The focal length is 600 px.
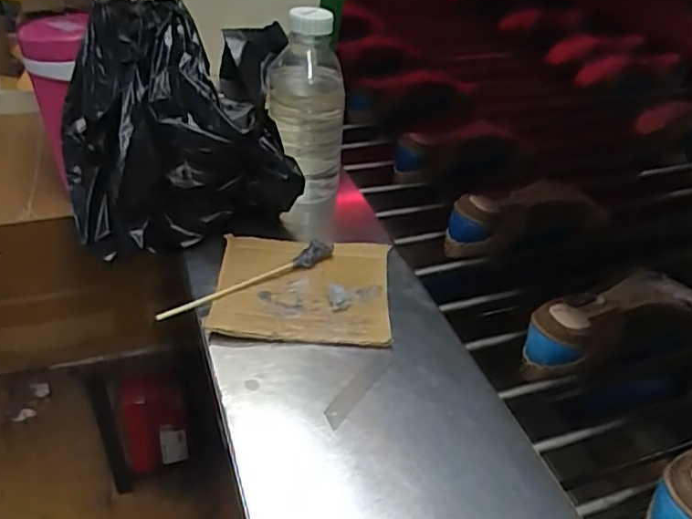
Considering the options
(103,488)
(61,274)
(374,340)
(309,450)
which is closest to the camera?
(309,450)

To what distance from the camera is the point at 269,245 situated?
26.28 inches

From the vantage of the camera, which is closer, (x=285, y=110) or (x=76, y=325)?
(x=285, y=110)

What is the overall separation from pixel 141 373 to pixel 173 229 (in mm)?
515

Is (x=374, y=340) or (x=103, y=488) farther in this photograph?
(x=103, y=488)

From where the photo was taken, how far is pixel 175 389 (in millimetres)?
1103

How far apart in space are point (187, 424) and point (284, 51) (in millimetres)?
810

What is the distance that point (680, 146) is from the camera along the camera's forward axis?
3.547ft

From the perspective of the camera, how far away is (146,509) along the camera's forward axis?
1.297 metres

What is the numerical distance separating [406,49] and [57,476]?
3.951 ft

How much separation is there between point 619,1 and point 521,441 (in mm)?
1456

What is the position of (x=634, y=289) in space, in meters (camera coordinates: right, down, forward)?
(0.319, 0.033, 0.659)

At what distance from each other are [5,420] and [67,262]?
78.5 centimetres

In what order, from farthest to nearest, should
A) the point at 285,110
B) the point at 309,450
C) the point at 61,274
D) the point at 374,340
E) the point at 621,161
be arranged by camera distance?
the point at 621,161
the point at 61,274
the point at 285,110
the point at 374,340
the point at 309,450

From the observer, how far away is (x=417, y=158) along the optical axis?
0.886 meters

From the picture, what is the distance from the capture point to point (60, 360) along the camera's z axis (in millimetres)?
991

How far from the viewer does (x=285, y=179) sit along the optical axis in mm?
642

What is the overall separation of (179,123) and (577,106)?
86.4 cm

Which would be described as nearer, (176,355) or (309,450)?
(309,450)

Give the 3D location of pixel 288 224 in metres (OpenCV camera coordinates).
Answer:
(-0.075, -0.045, 0.774)

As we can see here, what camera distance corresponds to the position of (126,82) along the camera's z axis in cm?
58.5

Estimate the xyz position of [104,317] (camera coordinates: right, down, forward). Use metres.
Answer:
(-0.387, 0.094, 0.956)

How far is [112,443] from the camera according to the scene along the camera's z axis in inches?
47.09
